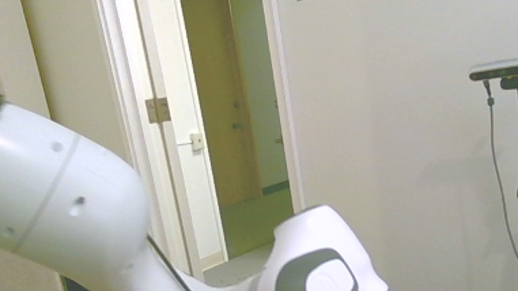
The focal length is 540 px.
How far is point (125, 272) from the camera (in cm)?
47.2
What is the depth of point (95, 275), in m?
0.452
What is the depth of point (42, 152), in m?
0.397
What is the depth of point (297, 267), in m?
0.537
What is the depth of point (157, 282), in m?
0.548
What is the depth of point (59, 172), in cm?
40.0
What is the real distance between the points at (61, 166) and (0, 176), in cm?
4.0
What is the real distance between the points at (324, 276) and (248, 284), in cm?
8.7
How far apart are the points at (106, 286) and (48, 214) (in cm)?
10.2
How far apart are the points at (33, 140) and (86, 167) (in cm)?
4.0
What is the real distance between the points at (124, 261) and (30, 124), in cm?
12.8
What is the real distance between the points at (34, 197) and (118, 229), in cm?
6.4
